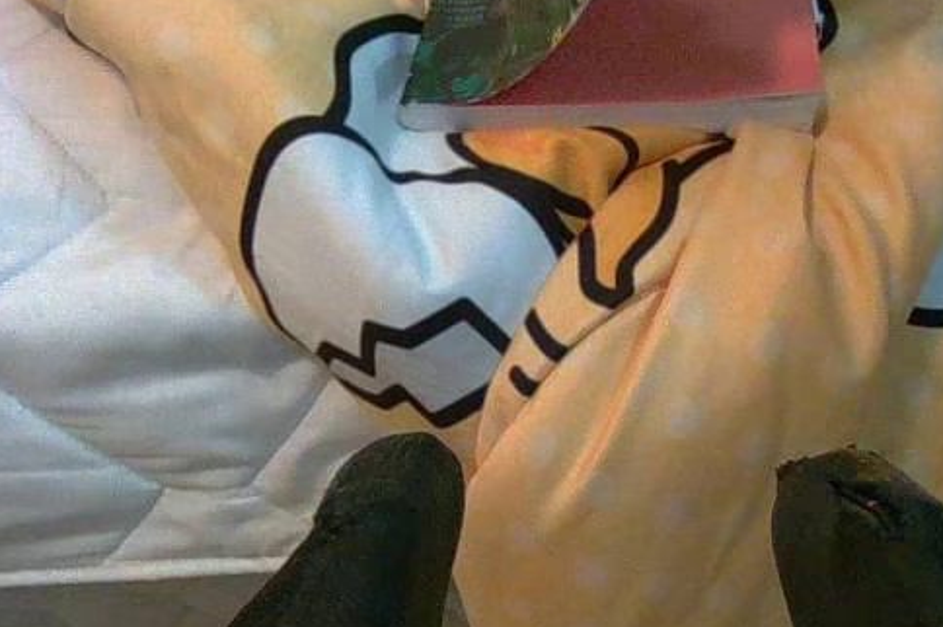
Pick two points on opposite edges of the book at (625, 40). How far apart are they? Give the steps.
True size ~ 13.5 cm
Endpoints: (419, 40), (817, 40)
Size in the image = 817 - 419 = 398 px
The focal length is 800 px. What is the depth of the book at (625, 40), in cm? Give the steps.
Depth = focal length * true size / size in the image = 800 * 13.5 / 398 = 27.1 cm
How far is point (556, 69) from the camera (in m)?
0.265
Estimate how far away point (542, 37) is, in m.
0.265
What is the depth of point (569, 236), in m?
0.244
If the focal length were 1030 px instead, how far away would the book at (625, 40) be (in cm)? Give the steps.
Depth = focal length * true size / size in the image = 1030 * 13.5 / 398 = 34.9 cm
